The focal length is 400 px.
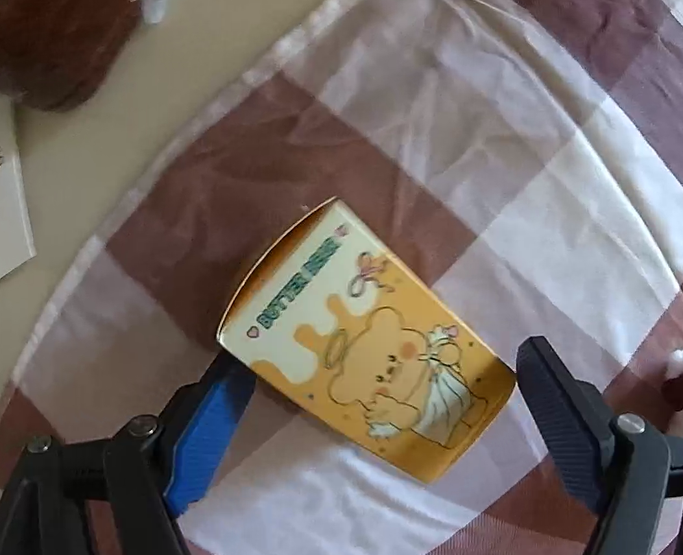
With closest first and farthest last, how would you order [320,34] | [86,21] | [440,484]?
[86,21]
[320,34]
[440,484]

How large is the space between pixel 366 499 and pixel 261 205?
5.36 inches

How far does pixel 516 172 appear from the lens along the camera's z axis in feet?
0.48

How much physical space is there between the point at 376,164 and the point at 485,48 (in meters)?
0.07

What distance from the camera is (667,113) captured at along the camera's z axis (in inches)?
5.71

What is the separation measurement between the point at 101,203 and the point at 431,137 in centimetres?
13.9

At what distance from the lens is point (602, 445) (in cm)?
6.3

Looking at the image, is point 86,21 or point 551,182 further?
point 551,182

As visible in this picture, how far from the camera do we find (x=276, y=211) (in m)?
0.15

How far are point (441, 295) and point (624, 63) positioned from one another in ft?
0.50

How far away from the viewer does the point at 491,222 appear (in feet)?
0.49

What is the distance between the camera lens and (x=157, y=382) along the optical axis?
15.4 cm

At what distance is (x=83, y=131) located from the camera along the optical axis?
141 millimetres

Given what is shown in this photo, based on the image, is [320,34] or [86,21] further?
[320,34]

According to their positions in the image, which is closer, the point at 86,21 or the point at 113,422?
the point at 86,21

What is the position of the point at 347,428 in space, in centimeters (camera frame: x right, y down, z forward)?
(0.1, 4.1, 10.4)

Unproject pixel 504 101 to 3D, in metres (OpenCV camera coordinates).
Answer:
(0.067, -0.072, 0.143)

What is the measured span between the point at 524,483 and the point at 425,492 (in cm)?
5.2

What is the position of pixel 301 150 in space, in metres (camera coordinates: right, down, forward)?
(-0.016, -0.047, 0.144)

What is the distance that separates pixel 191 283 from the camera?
149 mm

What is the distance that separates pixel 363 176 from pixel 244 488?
0.479 ft

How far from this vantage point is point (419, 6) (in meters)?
0.14

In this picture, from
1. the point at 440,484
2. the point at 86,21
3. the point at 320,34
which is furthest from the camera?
the point at 440,484
